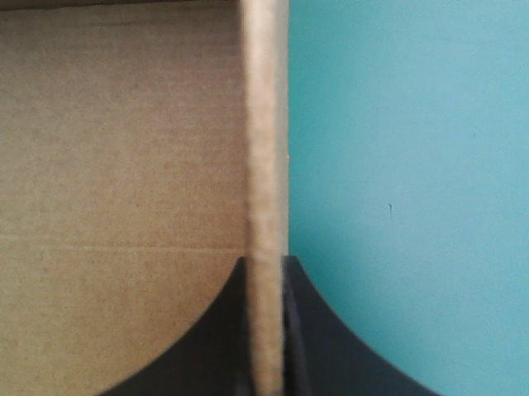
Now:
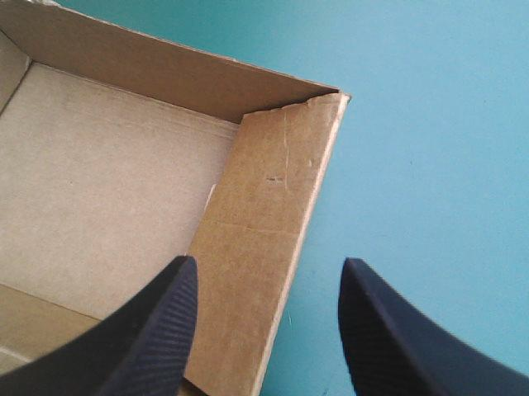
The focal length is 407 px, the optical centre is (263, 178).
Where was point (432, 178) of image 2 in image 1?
[412, 221]
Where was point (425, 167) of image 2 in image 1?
[404, 210]
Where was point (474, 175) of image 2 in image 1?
[458, 217]
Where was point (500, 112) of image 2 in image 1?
[491, 147]
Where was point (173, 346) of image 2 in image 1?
on the gripper
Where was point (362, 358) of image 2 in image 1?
on the gripper
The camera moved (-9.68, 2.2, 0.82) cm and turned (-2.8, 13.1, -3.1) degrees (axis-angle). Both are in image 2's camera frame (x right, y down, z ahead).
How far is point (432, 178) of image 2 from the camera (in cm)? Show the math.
Same point in image 1: (412, 221)
Lens distortion: small
With the camera's turn undone = (412, 221) rotated by (2.8, -13.1, 3.1) degrees = (311, 204)
Shift in x = 311 − 432 = -121 px
Pixels from centre = 311 − 263 = 48 px
Depth = (focal length × move right − pixels from centre × move ahead) / shift = (407 × (-9.68) − 48 × 0.82) / (-121) = (-3939.76 − 39.36) / (-121) = -3979.12 / (-121) = 32.9 cm
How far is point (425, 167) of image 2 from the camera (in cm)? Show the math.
Same point in image 1: (404, 210)
Lens distortion: small
With the camera's turn undone = (404, 210) rotated by (2.8, -13.1, 3.1) degrees = (304, 194)
Shift in x = 304 − 425 = -121 px
Pixels from centre = 304 − 263 = 41 px
Depth = (focal length × move right − pixels from centre × move ahead) / shift = (407 × (-9.68) − 41 × 0.82) / (-121) = (-3939.76 − 33.62) / (-121) = -3973.38 / (-121) = 32.8 cm
